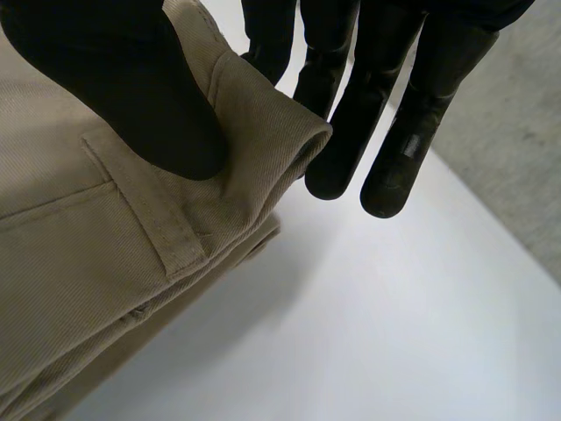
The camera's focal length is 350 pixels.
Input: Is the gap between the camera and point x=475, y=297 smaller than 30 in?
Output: Yes.
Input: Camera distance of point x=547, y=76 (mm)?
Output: Close to 450 mm.
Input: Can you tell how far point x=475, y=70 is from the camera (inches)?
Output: That's 19.2 in.
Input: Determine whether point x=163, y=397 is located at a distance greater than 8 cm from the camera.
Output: Yes.
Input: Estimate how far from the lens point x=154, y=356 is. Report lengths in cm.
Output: 13.5 cm from the camera.
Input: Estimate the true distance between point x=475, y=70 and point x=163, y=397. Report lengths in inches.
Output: Somewhere around 21.8 in.
